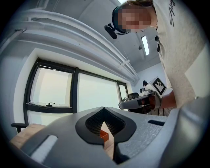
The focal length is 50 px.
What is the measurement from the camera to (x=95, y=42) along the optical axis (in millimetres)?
804

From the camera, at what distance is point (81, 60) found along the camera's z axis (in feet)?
2.917

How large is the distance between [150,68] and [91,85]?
408.1 cm

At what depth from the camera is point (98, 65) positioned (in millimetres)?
1226

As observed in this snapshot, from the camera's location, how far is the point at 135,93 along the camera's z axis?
1153 mm

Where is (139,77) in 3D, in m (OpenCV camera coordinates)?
(2.629, -0.456, 3.227)

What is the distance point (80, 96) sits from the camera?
100.3 cm

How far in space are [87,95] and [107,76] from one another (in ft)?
3.026

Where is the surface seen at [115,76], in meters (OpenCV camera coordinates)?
(0.404, -0.238, 1.795)

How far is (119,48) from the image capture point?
227.2 cm

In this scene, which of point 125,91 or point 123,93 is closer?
point 123,93

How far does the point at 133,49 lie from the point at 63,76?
3.463m

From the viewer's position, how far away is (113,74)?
163.6 centimetres

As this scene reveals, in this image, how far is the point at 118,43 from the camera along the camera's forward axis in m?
2.008

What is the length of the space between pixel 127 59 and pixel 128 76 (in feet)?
4.665

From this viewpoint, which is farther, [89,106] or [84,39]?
[89,106]

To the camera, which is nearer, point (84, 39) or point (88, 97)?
point (84, 39)
